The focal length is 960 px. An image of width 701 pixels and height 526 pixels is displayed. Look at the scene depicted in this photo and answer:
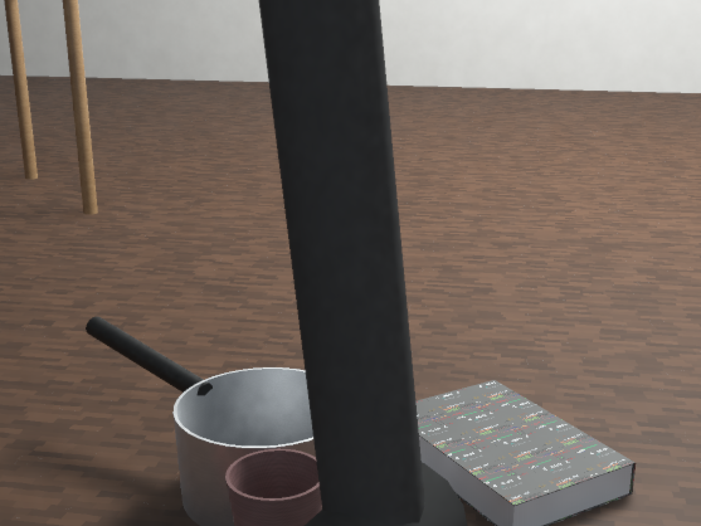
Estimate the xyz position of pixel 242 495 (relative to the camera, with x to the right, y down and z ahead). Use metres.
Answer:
(-0.084, 0.181, 0.739)

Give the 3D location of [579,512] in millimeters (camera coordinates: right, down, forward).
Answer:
(217, 236, 893)

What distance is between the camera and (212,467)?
841mm

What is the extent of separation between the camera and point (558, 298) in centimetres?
145.6

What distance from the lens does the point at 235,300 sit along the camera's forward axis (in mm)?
1453

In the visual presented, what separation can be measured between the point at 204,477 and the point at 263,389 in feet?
0.508

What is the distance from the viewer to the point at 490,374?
3.916 ft

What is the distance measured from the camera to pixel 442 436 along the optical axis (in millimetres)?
966

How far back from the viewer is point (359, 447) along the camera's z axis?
555 mm

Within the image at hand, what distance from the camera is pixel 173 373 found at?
96.6 cm

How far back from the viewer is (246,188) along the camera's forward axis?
2.144 meters

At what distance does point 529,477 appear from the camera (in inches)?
34.96

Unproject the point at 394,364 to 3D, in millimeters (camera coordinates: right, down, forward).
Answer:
(25, 59, 551)
